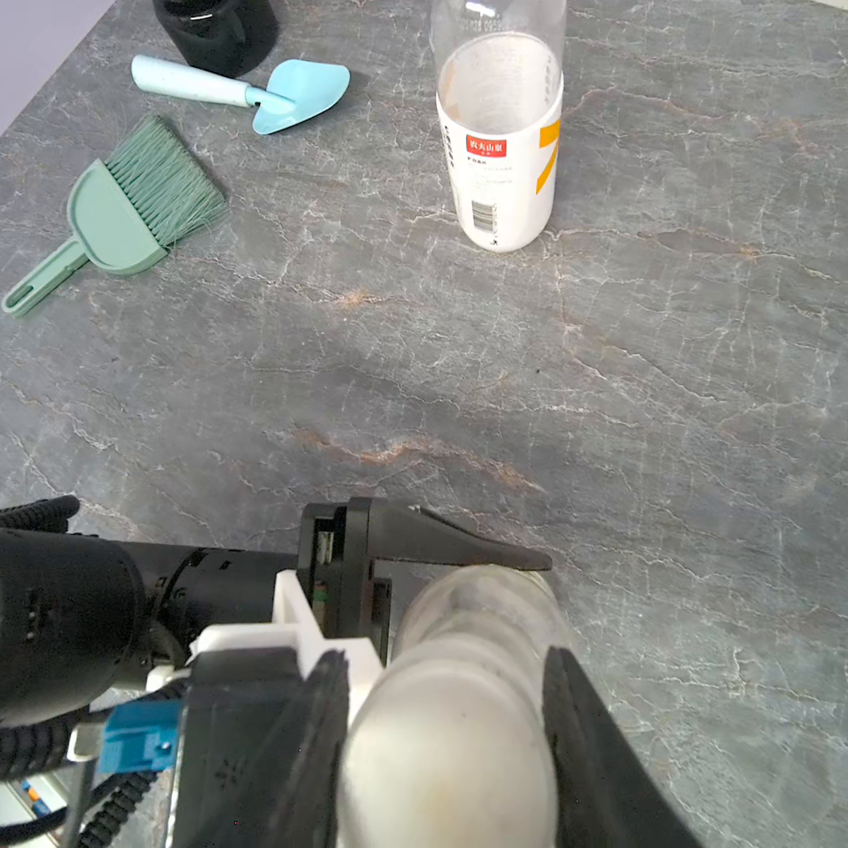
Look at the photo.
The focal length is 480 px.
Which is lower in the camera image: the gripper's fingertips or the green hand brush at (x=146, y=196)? the gripper's fingertips
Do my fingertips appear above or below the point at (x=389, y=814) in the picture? above
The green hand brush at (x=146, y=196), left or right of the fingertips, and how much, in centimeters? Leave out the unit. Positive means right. -24.7
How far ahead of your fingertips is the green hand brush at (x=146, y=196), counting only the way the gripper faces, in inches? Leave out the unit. 14.3
